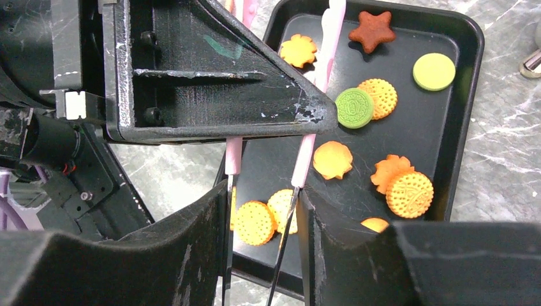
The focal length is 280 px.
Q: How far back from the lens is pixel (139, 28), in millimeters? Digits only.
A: 103
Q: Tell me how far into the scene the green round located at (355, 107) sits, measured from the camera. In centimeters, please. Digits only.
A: 30.7
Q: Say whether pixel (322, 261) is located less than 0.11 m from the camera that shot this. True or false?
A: true
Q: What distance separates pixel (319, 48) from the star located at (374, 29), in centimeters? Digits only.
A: 6.7
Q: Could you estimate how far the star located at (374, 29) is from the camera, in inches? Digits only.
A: 12.7
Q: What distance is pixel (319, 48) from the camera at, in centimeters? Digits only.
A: 34.7
